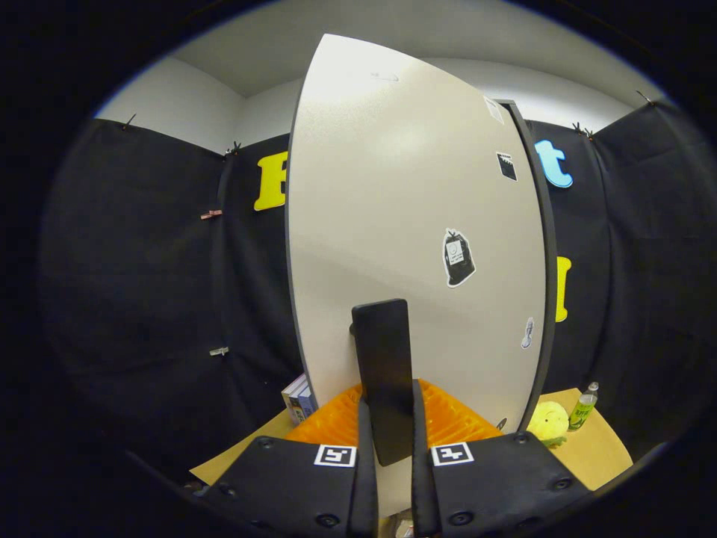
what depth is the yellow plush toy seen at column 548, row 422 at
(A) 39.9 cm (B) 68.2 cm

A

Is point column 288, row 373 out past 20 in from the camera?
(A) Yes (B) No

A

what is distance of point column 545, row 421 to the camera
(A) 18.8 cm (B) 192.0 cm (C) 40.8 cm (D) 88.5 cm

C

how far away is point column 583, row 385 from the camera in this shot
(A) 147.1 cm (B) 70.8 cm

B

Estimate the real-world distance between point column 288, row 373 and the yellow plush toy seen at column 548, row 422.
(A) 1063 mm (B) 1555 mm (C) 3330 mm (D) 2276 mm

A

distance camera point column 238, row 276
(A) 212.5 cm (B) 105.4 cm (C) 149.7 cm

B

